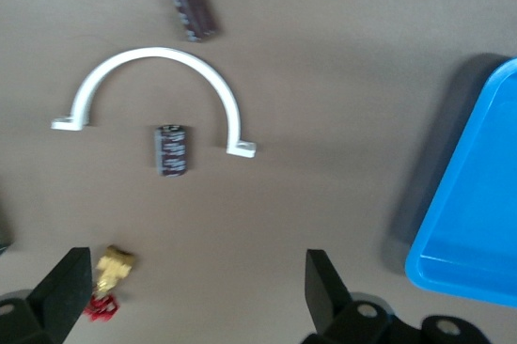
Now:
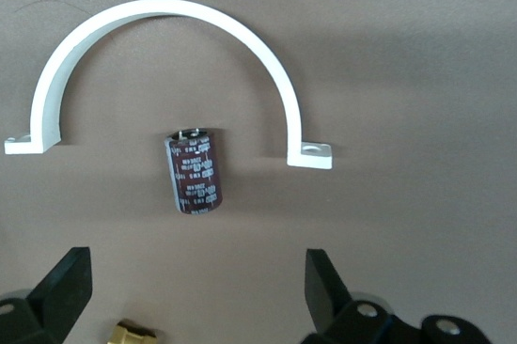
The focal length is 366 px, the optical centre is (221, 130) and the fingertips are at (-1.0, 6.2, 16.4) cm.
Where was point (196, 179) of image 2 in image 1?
[172, 156]
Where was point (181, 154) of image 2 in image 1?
[165, 140]
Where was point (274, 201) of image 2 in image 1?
[218, 174]
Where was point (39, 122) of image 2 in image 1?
[79, 110]
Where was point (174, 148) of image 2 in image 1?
[160, 136]
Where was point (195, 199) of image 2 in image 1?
[169, 168]
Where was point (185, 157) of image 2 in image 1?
[167, 142]
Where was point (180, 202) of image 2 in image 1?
[159, 169]
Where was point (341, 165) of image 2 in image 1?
[260, 156]
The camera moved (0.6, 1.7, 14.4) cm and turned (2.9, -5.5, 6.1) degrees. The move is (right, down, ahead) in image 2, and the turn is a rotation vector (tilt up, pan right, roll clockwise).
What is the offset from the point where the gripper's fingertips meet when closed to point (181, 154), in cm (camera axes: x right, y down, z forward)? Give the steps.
In image 1: (165, 140)
Lens distortion: small
Without the rotation = (165, 140) rotated by (-2.9, 5.5, -6.1) degrees = (203, 162)
Parallax in x = 203 - 181 = 22 px
Pixels from centre = 203 - 221 = -18 px
Depth = (focal length × move right - pixels from centre × move ahead) / parallax = (366 × 0.6 - (-18) × 14.4) / 22 = (219.6 - (-259.2)) / 22 = 478.8 / 22 = 21.8 cm
Right of the camera = (x - centre x) × depth / focal length = (181 - 221) × 21.8 / 366 = -2.4 cm
Down from the camera = (y - centre y) × depth / focal length = (154 - 130) × 21.8 / 366 = 1.4 cm
Offset = (right, down, depth) - fingertips = (-2.4, 1.4, 21.8) - (-1.0, 6.2, 16.4) = (-1.4, -4.8, 5.4) cm
Between the fingers? no
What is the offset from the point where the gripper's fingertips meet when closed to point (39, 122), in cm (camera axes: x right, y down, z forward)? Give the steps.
In image 1: (79, 110)
Lens distortion: small
Without the rotation = (79, 110) rotated by (-2.9, 5.5, -6.1) degrees = (118, 142)
Parallax in x = 118 - 39 = 79 px
Pixels from centre = 118 - 221 = -103 px
Depth = (focal length × move right - pixels from centre × move ahead) / parallax = (366 × 0.6 - (-103) × 14.4) / 79 = (219.6 - (-1483.2)) / 79 = 1702.8 / 79 = 21.6 cm
Right of the camera = (x - centre x) × depth / focal length = (39 - 221) × 21.6 / 366 = -10.7 cm
Down from the camera = (y - centre y) × depth / focal length = (122 - 130) × 21.6 / 366 = -0.5 cm
Offset = (right, down, depth) - fingertips = (-10.7, -0.5, 21.6) - (-1.0, 6.2, 16.4) = (-9.7, -6.7, 5.2) cm
Between the fingers? no
